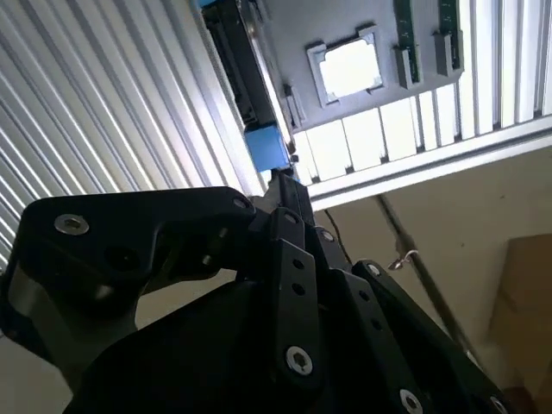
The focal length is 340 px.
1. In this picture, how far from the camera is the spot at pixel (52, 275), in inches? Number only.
2.6
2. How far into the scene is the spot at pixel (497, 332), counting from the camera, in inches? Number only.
59.4
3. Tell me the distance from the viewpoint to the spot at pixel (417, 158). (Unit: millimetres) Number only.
375
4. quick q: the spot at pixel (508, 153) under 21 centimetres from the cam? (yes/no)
No
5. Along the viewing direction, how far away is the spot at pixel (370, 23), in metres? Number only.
0.301
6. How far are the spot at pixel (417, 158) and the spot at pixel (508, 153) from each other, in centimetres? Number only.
9.8
